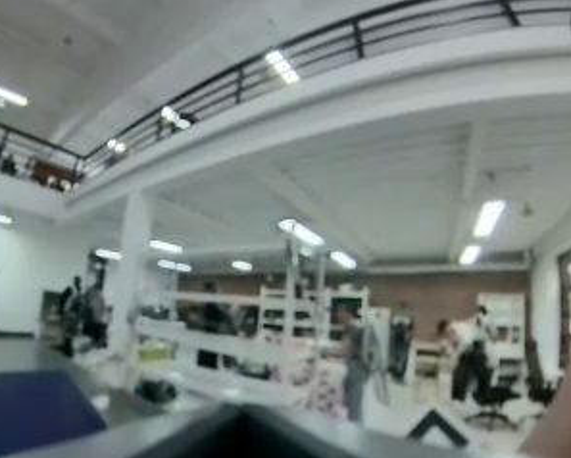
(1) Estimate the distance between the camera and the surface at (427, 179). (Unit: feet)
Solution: 10.5 ft
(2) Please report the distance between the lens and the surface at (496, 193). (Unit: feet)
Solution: 10.6 ft
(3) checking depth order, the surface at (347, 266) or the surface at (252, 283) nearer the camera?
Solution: The surface at (347, 266)
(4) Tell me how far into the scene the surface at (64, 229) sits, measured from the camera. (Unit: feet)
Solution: 16.2 ft
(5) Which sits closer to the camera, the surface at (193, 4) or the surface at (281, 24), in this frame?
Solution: The surface at (193, 4)
